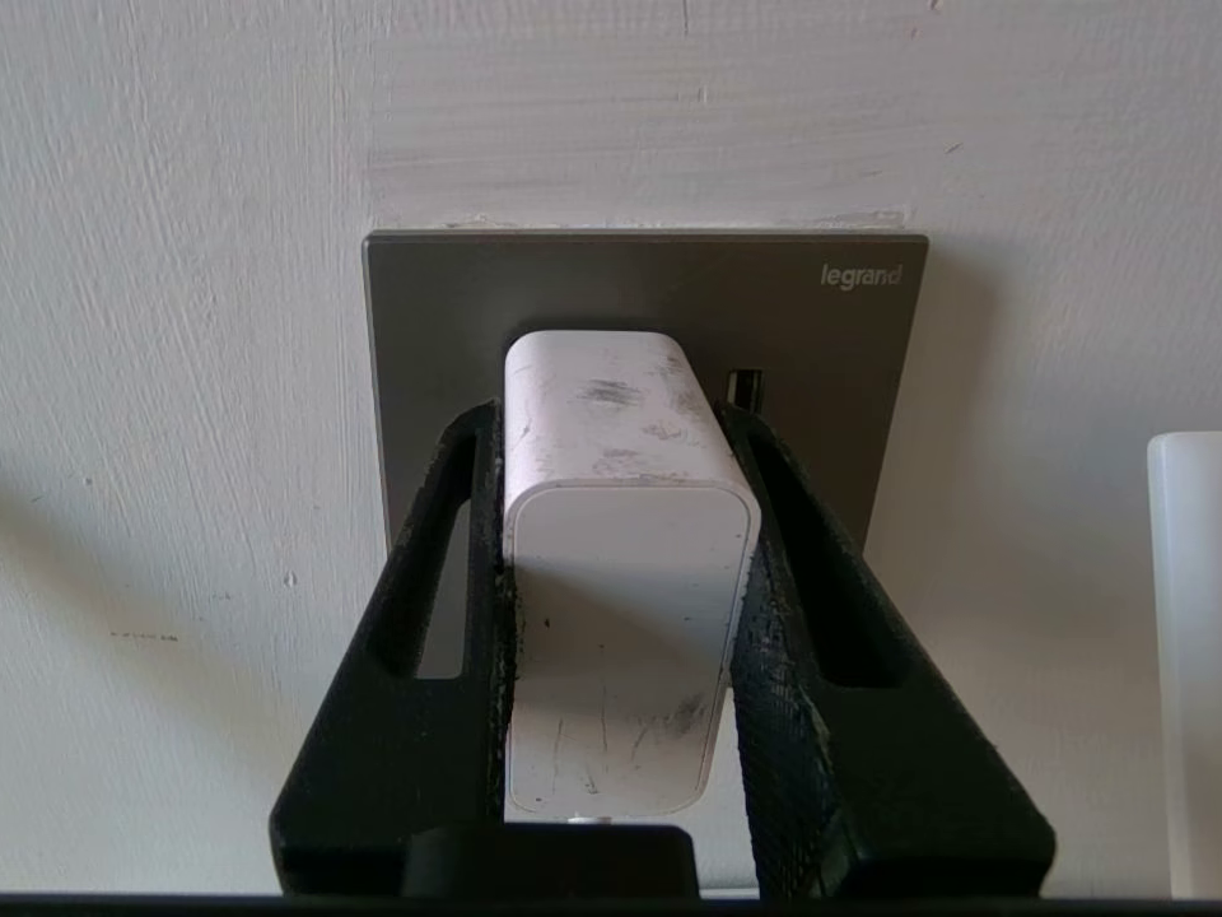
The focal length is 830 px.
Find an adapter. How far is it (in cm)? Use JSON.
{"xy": [629, 562], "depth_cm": 9.6}
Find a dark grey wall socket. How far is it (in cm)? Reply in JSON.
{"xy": [639, 294], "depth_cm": 13.4}
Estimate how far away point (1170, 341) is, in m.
0.153
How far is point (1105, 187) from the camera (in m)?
0.141
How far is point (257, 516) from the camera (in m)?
0.160
